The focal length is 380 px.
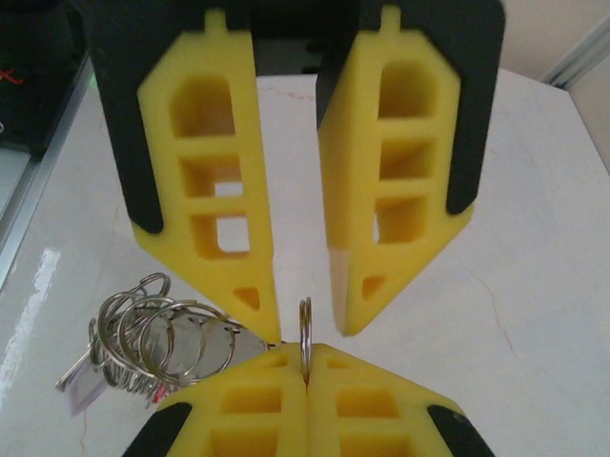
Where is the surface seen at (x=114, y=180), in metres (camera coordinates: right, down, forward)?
(-0.154, -0.039, 0.304)

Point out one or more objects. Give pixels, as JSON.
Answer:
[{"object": "keyring", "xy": [305, 322]}]

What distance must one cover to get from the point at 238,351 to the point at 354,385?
0.21 meters

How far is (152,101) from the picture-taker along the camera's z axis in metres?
0.06

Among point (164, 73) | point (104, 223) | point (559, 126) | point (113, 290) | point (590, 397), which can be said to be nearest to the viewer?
point (164, 73)

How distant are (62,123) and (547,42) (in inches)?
29.69

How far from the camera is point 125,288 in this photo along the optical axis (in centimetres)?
26.8

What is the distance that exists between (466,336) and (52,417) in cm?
32.4

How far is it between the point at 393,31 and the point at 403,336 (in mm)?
297

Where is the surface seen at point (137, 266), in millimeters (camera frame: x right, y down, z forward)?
(-123, 28, 278)

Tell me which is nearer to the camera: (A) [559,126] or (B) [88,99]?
(B) [88,99]

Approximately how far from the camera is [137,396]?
0.781 ft

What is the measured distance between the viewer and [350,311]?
8.1 cm

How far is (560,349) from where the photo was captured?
1.223ft

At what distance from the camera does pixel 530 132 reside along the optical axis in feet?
1.81

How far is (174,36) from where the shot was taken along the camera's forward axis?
6.1cm

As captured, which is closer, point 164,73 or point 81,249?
point 164,73

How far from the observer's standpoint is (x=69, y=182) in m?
0.29
